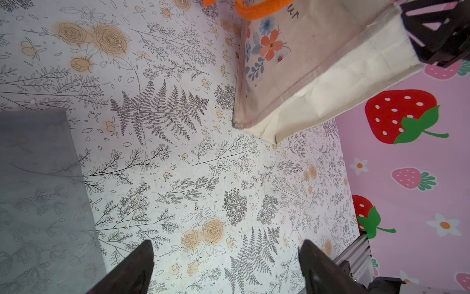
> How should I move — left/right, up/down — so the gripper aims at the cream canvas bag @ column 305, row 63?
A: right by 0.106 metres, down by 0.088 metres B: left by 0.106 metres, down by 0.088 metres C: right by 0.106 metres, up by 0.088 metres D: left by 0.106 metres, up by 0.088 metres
C
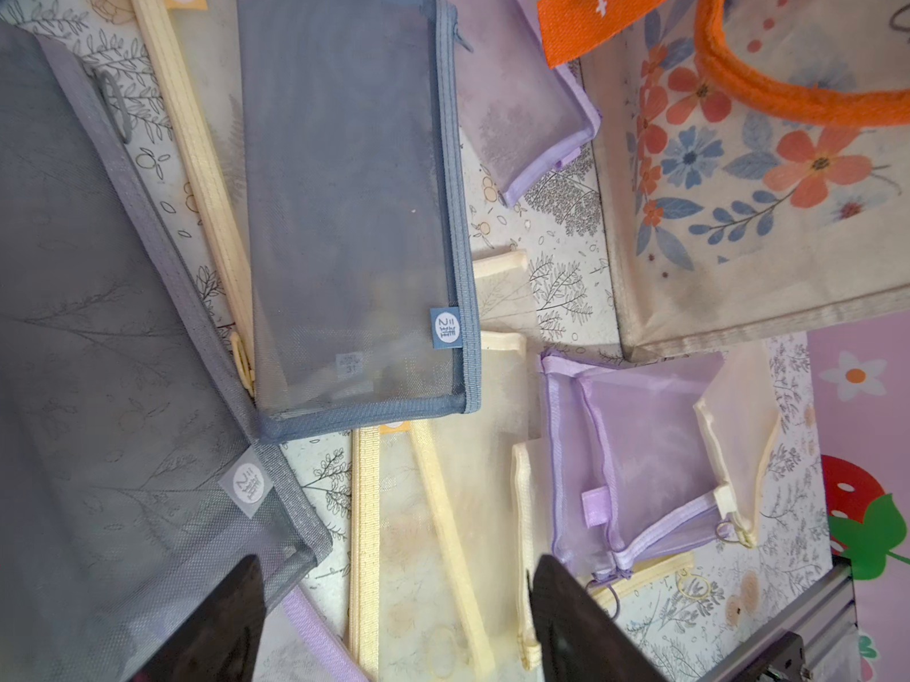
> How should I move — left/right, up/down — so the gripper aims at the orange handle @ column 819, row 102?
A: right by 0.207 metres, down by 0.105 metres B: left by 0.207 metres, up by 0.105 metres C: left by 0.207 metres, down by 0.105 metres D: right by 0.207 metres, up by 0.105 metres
D
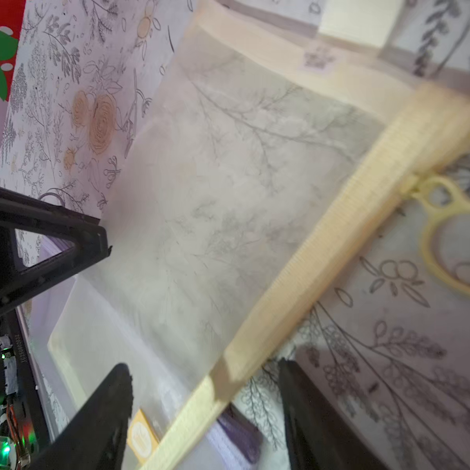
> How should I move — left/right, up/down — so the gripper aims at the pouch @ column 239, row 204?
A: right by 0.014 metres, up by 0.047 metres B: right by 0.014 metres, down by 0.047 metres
A
